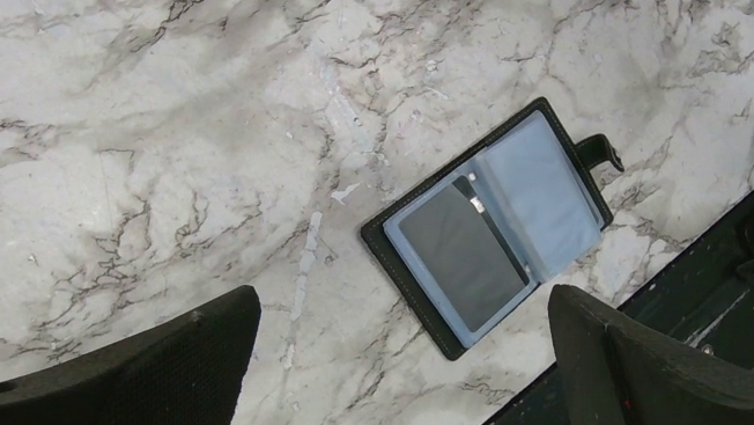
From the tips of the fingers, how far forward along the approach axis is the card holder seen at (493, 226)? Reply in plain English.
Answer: The forward offset of the card holder seen at (493, 226) from the gripper's fingertips along the approach axis is 5.0 inches.
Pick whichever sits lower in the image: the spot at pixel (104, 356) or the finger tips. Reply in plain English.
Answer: In the image, the spot at pixel (104, 356) appears lower than the finger tips.
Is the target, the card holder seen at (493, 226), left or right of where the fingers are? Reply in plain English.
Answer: To center on the card holder seen at (493, 226), the arm must translate right.
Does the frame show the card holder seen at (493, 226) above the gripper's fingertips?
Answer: Yes.
